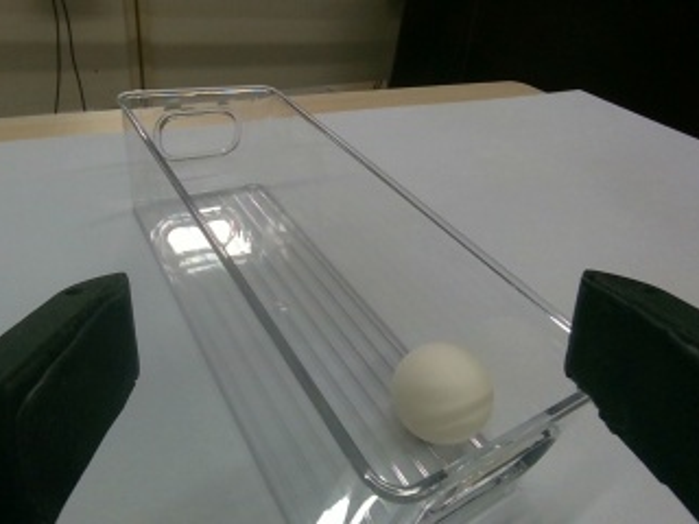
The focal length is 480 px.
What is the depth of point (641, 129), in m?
0.572
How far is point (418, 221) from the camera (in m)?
0.216
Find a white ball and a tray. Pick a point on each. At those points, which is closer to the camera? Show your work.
White ball: pixel (440, 387), depth ≈ 18.0 cm
Tray: pixel (324, 276), depth ≈ 28.0 cm
Comparison: 18.0 < 28.0
Closer: white ball
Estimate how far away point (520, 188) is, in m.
0.408
